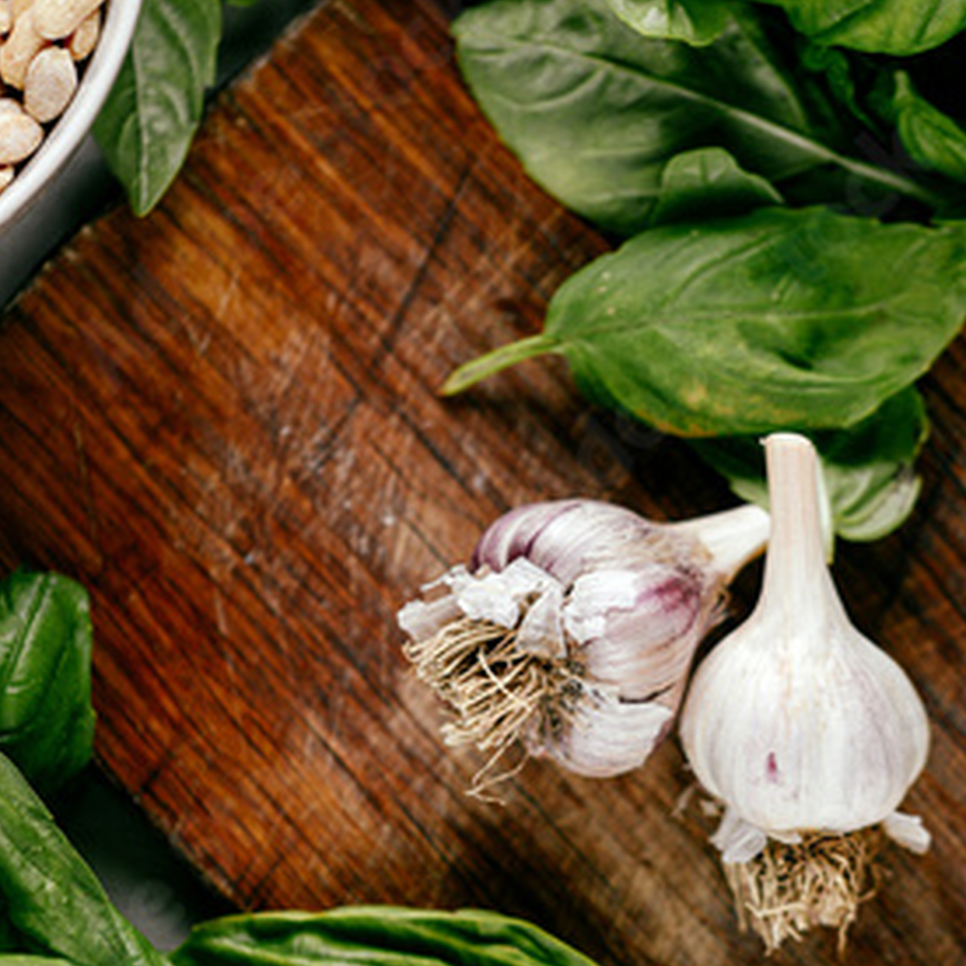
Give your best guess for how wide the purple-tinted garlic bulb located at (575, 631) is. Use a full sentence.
The span of the purple-tinted garlic bulb located at (575, 631) from edge to edge is 4.7 centimetres.
